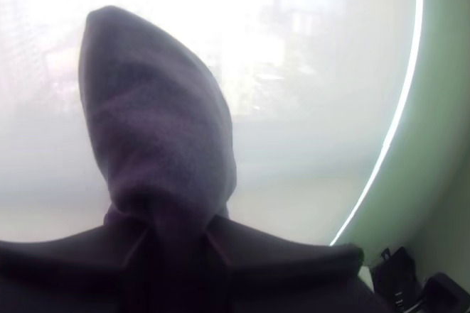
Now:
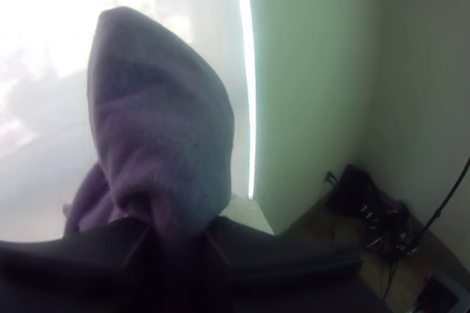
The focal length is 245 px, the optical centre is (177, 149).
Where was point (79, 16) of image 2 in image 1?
[290, 28]
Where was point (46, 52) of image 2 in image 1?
[243, 49]
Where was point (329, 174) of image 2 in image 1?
[386, 250]
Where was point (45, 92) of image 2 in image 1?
[223, 92]
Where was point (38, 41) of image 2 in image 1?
[239, 32]
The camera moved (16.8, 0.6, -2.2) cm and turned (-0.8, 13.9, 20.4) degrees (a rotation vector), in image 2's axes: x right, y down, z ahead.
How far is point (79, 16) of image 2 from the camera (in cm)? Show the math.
Same point in image 1: (290, 28)
Lens distortion: too large to triangulate
Estimated depth ≈ 31.7 cm
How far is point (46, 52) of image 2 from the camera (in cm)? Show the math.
Same point in image 1: (243, 49)
Lens distortion: too large to triangulate
Estimated depth ≈ 32.1 cm
